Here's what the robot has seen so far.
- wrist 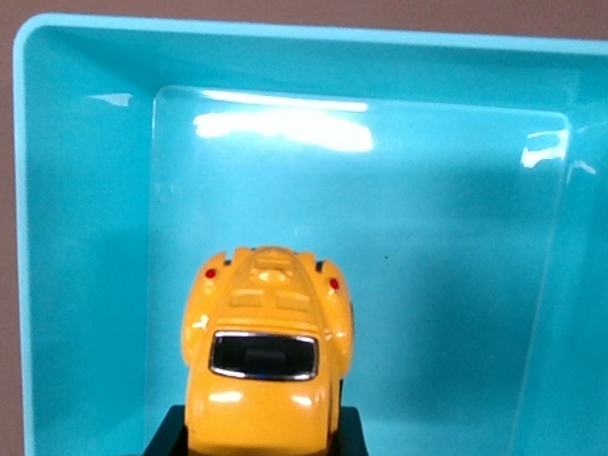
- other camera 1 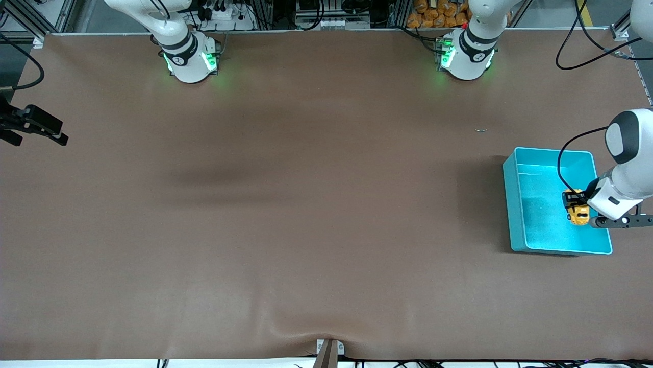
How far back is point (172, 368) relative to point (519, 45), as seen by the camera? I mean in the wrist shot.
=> roughly 13.7 cm
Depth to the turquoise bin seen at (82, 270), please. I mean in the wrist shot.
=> roughly 23.5 cm
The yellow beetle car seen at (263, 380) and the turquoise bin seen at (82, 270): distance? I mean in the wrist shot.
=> roughly 14.7 cm
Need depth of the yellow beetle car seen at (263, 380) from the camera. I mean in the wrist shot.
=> roughly 12.3 cm
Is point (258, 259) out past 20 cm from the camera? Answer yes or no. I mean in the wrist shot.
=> no
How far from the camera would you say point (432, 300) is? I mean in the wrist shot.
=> roughly 27.8 cm
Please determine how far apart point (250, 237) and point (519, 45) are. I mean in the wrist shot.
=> roughly 16.9 cm
